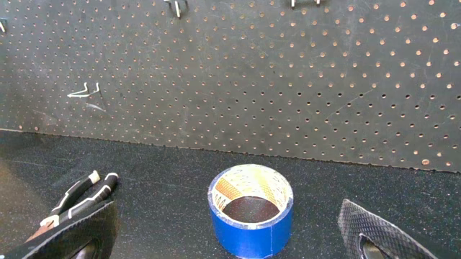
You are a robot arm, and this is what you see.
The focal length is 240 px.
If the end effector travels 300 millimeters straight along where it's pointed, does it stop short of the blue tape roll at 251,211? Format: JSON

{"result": false}

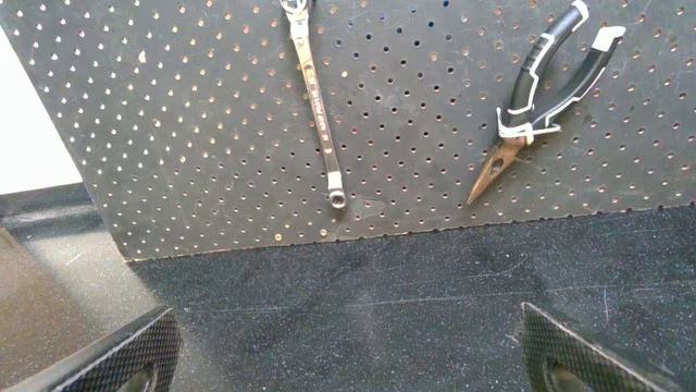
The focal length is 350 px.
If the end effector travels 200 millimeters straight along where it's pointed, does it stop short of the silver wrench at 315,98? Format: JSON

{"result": true}

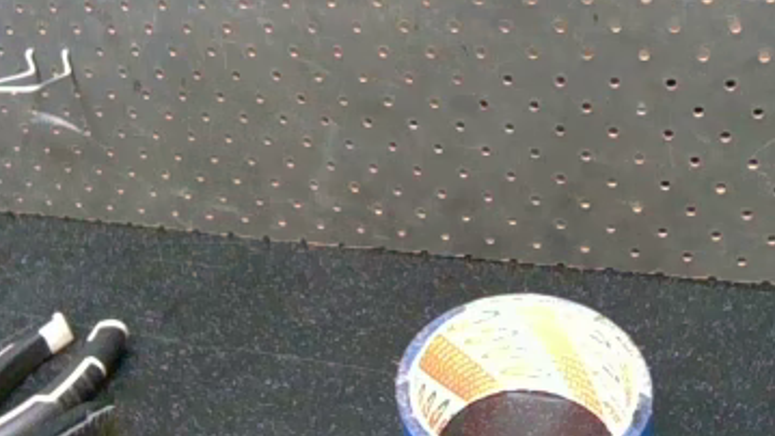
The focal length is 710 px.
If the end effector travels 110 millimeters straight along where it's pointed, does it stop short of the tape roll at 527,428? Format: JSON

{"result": true}

